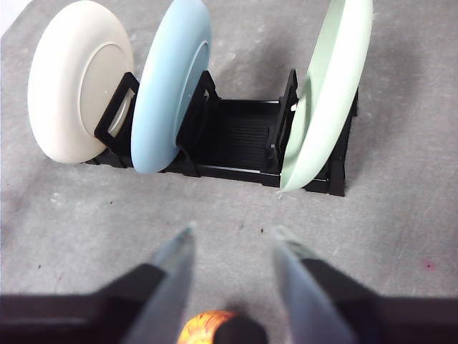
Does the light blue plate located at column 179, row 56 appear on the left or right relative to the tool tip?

Left.

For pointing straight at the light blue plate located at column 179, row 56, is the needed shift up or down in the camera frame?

Up.

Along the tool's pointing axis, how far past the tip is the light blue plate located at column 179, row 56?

0.182 m.

